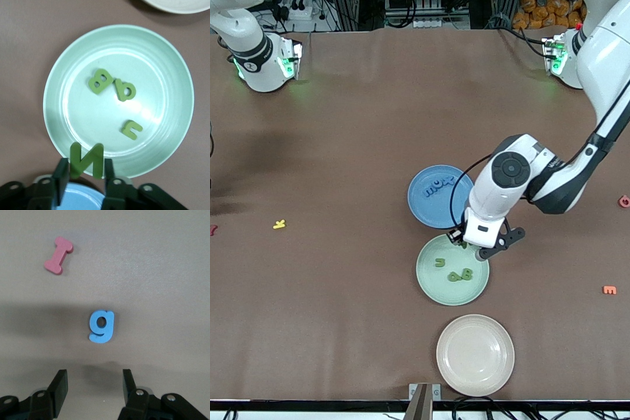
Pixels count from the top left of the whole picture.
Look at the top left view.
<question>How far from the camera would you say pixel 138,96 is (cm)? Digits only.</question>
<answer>24.4</answer>
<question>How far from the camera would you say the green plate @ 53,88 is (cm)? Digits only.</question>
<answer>20.5</answer>
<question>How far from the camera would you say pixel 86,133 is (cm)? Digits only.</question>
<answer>23.6</answer>
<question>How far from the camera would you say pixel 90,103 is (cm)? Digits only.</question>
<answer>23.2</answer>
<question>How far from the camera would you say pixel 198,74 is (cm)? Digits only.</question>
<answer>26.8</answer>
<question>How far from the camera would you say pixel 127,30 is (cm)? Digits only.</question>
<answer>21.0</answer>
